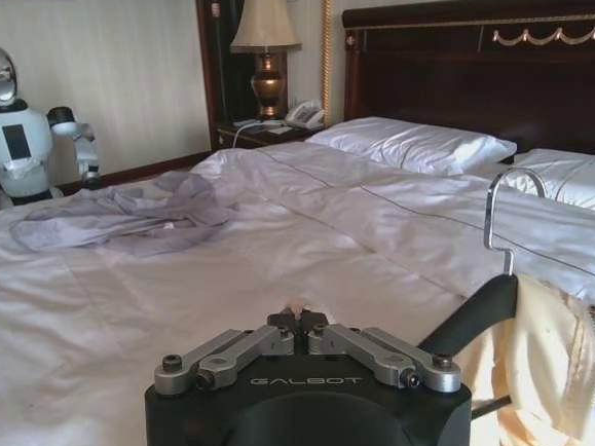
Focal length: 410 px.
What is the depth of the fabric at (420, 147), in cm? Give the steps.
Physical span: about 79.9 cm
Opposite edges: (319, 132), (500, 160)
Span in the image = sqrt((500 - 319)^2 + (160 - 132)^2) = 183 px
Distance from the camera = focal length * physical span / span in the image = 410 * 79.9 / 183 = 179.0 cm
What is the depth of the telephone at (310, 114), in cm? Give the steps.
Physical span: about 20.9 cm
Opposite edges: (288, 114), (324, 114)
Span in the image = 324 - 288 = 36 px
Distance from the camera = focal length * physical span / span in the image = 410 * 20.9 / 36 = 238.0 cm
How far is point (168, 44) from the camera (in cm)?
334.2
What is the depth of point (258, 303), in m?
0.819
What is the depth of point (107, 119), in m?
3.266
